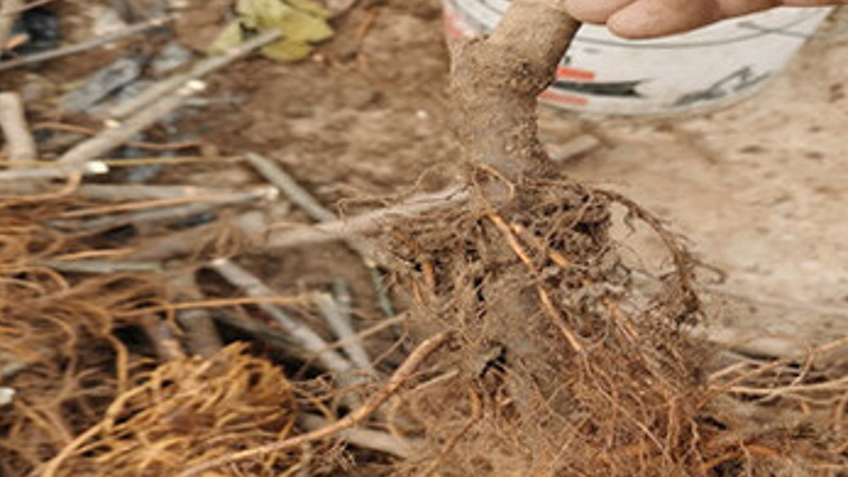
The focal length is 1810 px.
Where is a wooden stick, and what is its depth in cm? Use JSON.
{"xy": [304, 231], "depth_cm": 109.9}
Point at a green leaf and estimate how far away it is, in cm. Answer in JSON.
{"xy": [279, 18], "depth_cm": 127.7}
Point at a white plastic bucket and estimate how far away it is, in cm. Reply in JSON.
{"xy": [592, 52], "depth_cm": 115.4}
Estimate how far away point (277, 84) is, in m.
1.254
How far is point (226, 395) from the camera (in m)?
1.062
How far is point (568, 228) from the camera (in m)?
0.887
